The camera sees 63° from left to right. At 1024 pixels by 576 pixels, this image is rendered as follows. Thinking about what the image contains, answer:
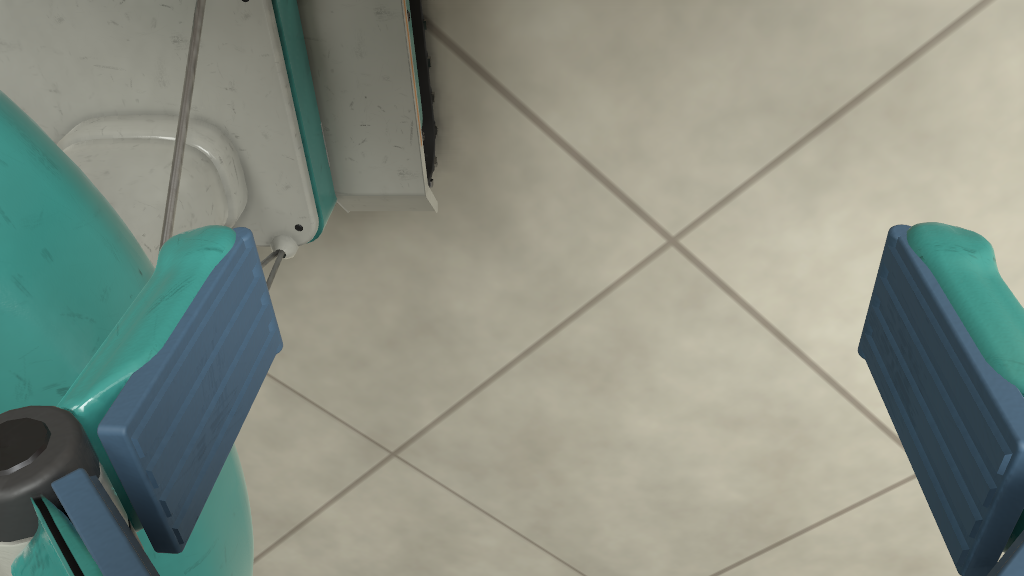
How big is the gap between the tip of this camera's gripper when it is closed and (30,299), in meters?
0.197

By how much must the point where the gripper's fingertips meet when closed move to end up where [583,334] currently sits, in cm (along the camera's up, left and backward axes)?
(-6.7, -9.4, -106.5)

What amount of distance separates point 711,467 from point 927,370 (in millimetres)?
1294

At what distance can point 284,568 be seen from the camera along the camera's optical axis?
160.9 cm

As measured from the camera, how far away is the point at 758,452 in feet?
4.325

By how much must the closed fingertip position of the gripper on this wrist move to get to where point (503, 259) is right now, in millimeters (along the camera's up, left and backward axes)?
(38, 19, -997)

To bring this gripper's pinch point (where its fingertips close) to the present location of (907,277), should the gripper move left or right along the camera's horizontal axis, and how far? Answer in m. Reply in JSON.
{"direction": "right", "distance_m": 0.047}

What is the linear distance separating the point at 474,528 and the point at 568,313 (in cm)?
51.7

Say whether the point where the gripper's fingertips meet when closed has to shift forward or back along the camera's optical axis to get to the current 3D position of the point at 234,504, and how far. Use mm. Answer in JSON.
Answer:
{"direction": "forward", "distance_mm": 225}

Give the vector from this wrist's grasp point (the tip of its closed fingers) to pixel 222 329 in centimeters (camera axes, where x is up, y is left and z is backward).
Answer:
(-0.6, 5.0, 1.3)

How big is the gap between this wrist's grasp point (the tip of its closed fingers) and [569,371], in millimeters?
1119

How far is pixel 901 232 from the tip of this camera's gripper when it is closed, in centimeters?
5.1

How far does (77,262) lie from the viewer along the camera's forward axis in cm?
27.6

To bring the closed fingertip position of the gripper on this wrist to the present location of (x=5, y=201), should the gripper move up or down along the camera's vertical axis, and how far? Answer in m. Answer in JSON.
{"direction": "up", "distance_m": 0.026}

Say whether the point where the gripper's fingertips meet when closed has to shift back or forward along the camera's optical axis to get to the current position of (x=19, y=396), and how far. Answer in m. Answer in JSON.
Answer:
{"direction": "forward", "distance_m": 0.129}

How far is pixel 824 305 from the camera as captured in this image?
44.79 inches

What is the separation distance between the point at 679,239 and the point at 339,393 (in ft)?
1.897

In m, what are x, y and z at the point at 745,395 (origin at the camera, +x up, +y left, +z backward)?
(-0.159, -0.345, -1.248)

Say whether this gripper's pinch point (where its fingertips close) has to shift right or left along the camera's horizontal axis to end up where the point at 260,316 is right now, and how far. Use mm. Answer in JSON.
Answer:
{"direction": "left", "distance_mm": 48}

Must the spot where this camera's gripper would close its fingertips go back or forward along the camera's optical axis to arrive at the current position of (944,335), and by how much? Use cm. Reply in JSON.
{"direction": "back", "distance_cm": 2.9}
